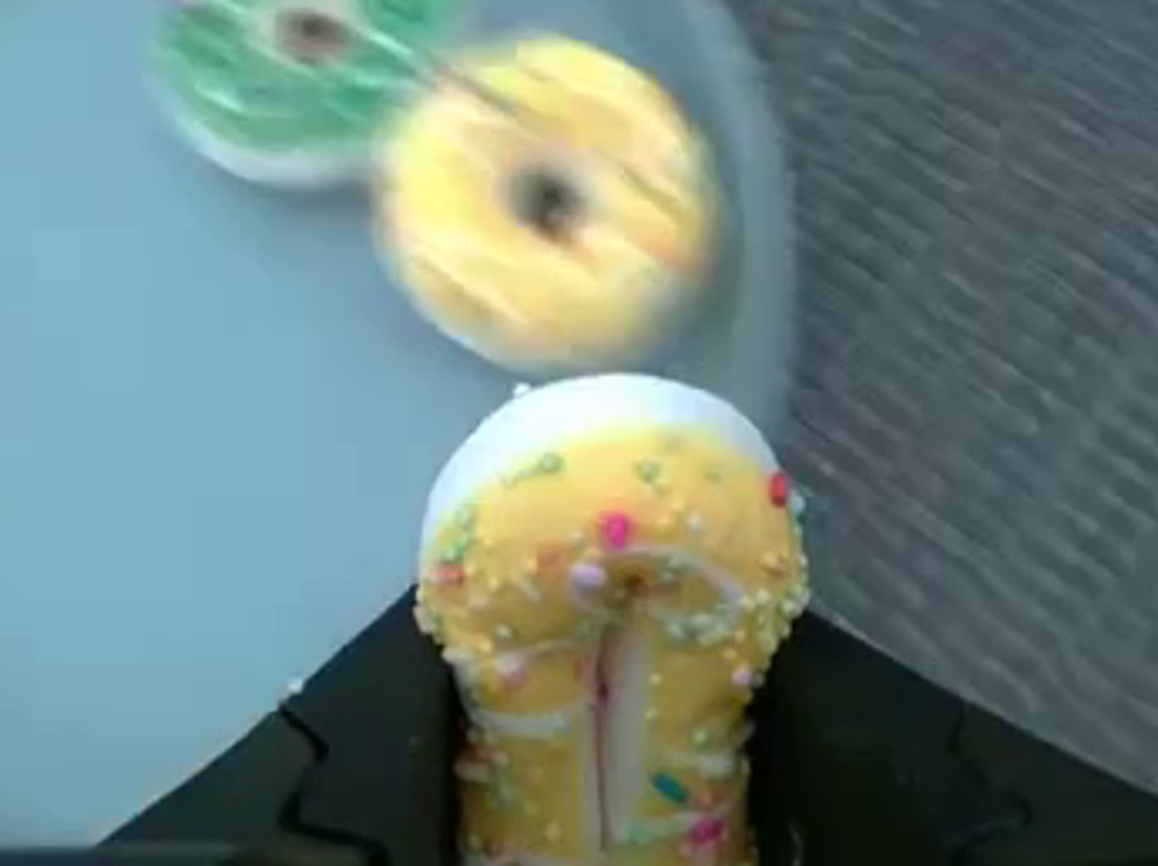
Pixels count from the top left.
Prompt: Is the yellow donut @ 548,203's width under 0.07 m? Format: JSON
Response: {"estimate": true}

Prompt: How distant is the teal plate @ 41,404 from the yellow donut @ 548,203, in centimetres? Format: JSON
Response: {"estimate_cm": 9.8}

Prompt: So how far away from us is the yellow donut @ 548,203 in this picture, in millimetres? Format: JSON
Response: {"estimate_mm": 177}

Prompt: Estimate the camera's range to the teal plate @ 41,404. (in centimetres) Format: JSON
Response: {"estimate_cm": 19.6}

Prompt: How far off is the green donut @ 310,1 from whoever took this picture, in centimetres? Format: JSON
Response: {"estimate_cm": 19.2}

